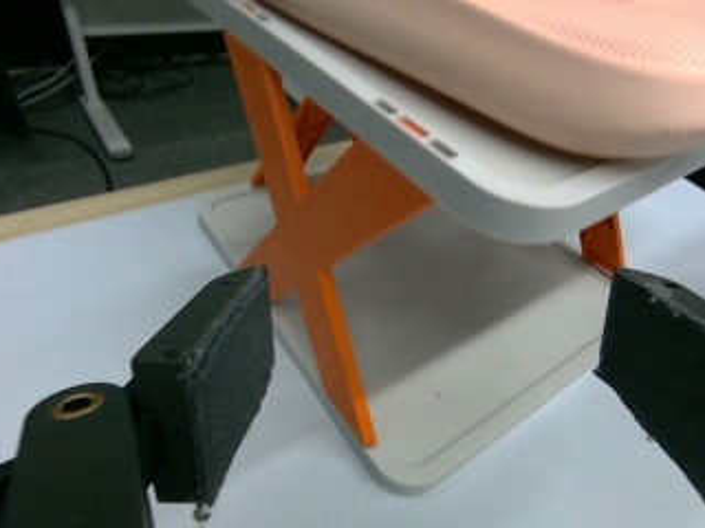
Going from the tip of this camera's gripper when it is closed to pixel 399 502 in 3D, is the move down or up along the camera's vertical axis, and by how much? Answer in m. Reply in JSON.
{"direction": "down", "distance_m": 0.108}

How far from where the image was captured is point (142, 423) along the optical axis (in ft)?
0.219

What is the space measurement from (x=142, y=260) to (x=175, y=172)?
1347 mm

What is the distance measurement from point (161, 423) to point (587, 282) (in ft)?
1.134

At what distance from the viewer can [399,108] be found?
0.480ft

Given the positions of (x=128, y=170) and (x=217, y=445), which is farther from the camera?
(x=128, y=170)

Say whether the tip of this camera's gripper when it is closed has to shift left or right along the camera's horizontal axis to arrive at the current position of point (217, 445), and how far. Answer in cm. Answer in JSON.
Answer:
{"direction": "left", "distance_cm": 4.0}

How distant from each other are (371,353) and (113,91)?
200.0 cm

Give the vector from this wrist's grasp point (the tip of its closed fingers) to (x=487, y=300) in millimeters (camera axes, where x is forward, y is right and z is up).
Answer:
(211, 74, -18)

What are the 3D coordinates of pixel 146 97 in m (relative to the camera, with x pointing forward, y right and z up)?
(1.906, -0.782, 0.638)

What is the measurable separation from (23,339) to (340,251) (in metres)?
0.199

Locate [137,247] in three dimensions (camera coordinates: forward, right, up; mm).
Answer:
(339, -144, 11)

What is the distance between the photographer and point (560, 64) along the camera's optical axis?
122 mm

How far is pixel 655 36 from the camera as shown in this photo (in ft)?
0.402

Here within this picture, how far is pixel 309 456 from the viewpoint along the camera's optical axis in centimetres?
24.2

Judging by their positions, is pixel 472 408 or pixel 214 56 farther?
pixel 214 56

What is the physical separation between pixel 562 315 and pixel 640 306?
0.257 meters

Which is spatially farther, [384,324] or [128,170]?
[128,170]

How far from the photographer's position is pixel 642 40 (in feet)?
0.397

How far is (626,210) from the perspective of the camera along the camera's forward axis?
0.450 m

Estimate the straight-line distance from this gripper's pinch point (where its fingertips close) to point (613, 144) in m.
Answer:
0.066

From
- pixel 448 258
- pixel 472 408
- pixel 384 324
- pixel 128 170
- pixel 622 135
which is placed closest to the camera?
pixel 622 135

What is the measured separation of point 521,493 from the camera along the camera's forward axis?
0.778ft

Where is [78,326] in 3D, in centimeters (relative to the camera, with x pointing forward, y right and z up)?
(28.6, -15.5, -3.6)

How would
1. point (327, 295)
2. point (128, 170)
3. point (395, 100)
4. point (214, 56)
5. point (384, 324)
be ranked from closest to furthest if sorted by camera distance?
point (395, 100)
point (327, 295)
point (384, 324)
point (128, 170)
point (214, 56)

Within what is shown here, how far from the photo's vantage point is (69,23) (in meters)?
1.584

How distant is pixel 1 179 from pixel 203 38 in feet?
3.625
